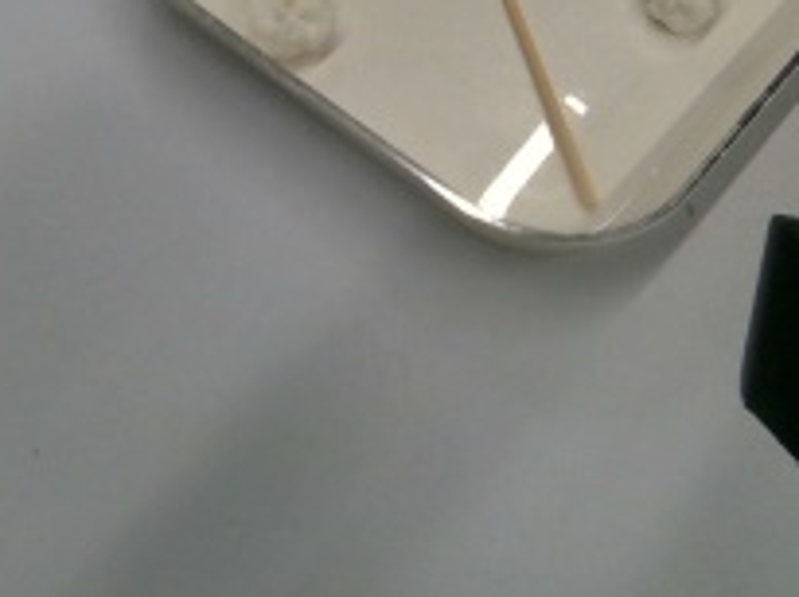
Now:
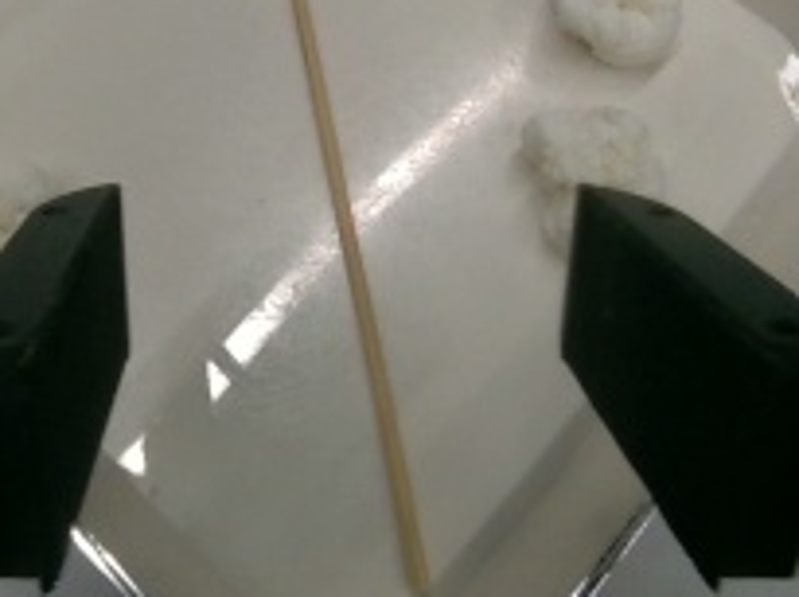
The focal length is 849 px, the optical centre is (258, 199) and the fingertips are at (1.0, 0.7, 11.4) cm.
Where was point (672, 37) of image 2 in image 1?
out of view
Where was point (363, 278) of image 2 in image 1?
[528, 38]
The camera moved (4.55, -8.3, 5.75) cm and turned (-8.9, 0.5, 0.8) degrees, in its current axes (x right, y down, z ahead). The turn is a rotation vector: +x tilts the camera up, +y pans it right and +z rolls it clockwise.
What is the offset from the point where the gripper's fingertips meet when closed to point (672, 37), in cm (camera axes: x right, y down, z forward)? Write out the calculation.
Same point in image 1: out of view, so can't triangulate
Estimated depth ≈ 14.5 cm
Right of the camera = (x - centre x) · depth / focal length = (672 - 258) · 14.5 / 849 = 7.1 cm
Down from the camera = (y - centre y) · depth / focal length = (37 - 199) · 14.5 / 849 = -2.8 cm
Offset = (right, down, depth) - fingertips = (7.1, -2.8, 14.5) - (1.0, 0.7, 11.4) = (6.1, -3.5, 3.1) cm
If I closed now, would that point be between the fingertips? no
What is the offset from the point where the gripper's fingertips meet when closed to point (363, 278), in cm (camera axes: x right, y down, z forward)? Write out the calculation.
Same point in image 1: (528, 38)
Lens distortion: small
Without the rotation = (528, 38) rotated by (8.9, -0.5, -0.8) degrees = (528, -107)
Parallax in y = -107 - 278 = -385 px
Pixels from centre = -107 - 199 = -306 px
Depth = (focal length · move down - pixels from centre · move ahead) / parallax = (849 · (-8.3) - (-306) · 5.75) / (-385) = (-7046.7 - (-1759.5)) / (-385) = -5287.2 / (-385) = 13.7 cm
Right of the camera = (x - centre x) · depth / focal length = (363 - 258) · 13.7 / 849 = 1.7 cm
Down from the camera = (y - centre y) · depth / focal length = (278 - 199) · 13.7 / 849 = 1.3 cm
Offset = (right, down, depth) - fingertips = (1.7, 1.3, 13.7) - (1.0, 0.7, 11.4) = (0.7, 0.6, 2.3) cm
If I closed now, would that point be between the fingertips? no
